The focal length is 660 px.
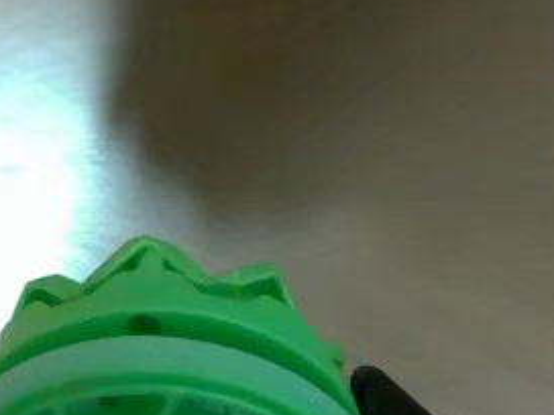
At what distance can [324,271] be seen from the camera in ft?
0.556

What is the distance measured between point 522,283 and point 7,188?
0.423 ft

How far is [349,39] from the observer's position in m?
0.148

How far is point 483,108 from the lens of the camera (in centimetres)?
16.0

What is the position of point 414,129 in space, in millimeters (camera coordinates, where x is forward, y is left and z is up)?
(159, -30, 18)

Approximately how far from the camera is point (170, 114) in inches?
5.81

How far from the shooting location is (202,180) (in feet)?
0.508

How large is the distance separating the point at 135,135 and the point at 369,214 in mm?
59

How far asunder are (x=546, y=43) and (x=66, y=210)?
0.114 m

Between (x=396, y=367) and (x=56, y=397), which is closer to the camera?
(x=56, y=397)

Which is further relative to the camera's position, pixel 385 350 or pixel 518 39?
pixel 385 350

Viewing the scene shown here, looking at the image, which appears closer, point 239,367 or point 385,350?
point 239,367

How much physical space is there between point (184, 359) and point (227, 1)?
0.094m

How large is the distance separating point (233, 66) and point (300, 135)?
2.3cm

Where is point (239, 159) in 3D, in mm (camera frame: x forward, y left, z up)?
(154, 9, 11)

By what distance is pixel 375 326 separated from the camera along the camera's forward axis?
178 millimetres

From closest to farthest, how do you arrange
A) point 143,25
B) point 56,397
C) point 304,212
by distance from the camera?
point 56,397
point 143,25
point 304,212

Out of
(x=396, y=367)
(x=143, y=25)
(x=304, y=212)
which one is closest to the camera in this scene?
(x=143, y=25)

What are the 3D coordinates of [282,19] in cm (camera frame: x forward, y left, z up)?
(14.4, -0.1, 4.1)

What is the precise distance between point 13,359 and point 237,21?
95 mm

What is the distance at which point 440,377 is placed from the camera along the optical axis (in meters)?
0.187

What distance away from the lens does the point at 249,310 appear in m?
0.080

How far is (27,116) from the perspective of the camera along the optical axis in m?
0.142
